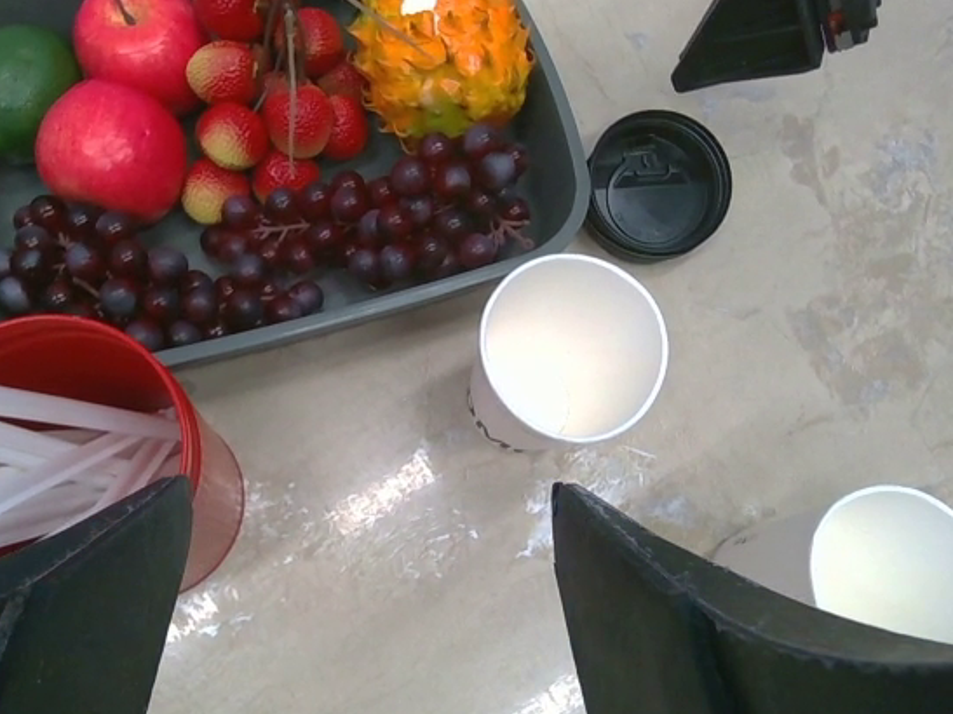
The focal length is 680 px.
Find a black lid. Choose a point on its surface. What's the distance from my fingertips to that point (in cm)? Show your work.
Where the fingertips would meet: pixel (368, 494), depth ≈ 14.8 cm
Black lid: pixel (661, 171), depth ≈ 43.8 cm
Forward = object depth - fingertip depth = 43.8 - 14.8 = 29.0 cm
Right of the fingertips ≈ 17.3 cm
Down from the fingertips ≈ -16.1 cm
Distance = √(forward² + right² + down²) = √(29.0² + 17.3² + (-16.1)²) = 37.4 cm
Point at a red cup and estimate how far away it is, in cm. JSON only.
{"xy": [68, 357], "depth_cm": 27.6}
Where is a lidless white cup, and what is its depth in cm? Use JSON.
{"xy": [575, 349], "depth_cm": 38.4}
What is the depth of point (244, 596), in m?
0.37
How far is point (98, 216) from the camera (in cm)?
37.1
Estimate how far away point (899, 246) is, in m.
0.47
